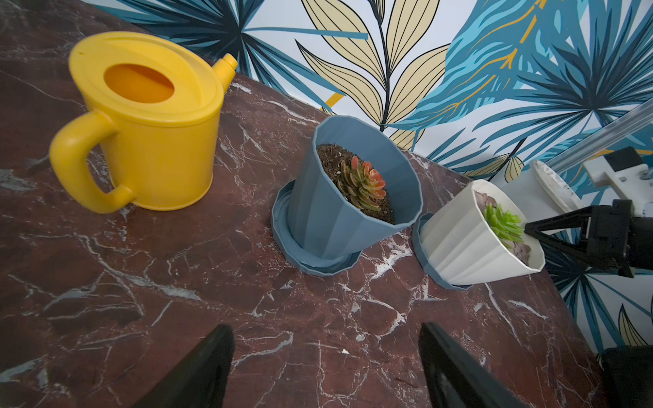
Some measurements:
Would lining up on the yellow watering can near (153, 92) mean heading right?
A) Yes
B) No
B) No
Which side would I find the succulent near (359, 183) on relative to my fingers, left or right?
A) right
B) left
A) right
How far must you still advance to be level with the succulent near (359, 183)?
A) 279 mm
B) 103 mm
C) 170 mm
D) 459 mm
C) 170 mm
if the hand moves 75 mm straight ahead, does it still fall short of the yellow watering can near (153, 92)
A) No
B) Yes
B) Yes
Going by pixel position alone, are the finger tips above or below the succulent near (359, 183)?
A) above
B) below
B) below
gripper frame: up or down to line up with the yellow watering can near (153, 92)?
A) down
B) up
B) up
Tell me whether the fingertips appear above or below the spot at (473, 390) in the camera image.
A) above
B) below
A) above
